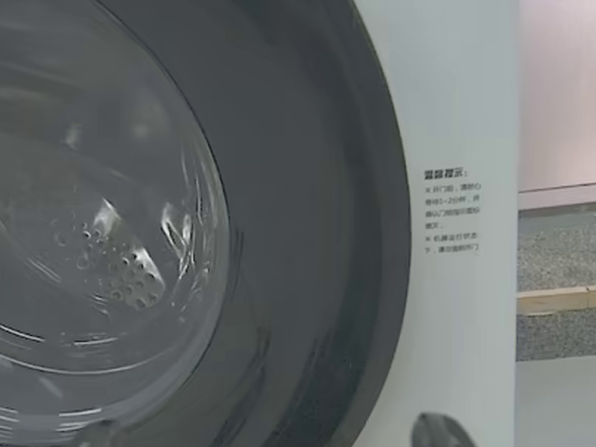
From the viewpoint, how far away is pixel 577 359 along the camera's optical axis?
115.0 cm

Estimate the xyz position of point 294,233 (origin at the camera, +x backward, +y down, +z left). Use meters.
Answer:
(-0.386, 0.006, 0.002)

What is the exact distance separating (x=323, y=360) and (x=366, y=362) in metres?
0.024

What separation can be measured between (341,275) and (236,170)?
0.078m

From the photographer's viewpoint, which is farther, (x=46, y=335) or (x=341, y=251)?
(x=46, y=335)

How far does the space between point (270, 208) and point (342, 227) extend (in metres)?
0.041

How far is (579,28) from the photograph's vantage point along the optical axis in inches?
53.08

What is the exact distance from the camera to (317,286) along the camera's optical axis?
38.7 centimetres

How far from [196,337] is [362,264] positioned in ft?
0.445

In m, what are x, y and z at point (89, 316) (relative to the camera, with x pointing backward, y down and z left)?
(-0.490, 0.064, 0.144)

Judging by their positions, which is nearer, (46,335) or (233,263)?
(233,263)

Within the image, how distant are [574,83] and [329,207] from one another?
113.8 centimetres

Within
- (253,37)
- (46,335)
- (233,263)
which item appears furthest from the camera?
(46,335)

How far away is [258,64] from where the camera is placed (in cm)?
36.1

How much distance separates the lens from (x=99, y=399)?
19.43 inches

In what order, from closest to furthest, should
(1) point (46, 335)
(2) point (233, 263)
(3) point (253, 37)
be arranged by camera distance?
(3) point (253, 37)
(2) point (233, 263)
(1) point (46, 335)

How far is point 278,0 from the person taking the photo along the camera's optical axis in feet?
1.131

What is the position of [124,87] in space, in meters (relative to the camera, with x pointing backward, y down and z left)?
(-0.422, -0.075, 0.098)

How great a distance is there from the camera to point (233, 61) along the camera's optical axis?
36.6 cm

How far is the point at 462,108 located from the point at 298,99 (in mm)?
89

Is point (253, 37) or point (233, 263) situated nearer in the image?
point (253, 37)

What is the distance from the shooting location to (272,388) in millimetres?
411

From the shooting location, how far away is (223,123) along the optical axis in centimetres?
38.1
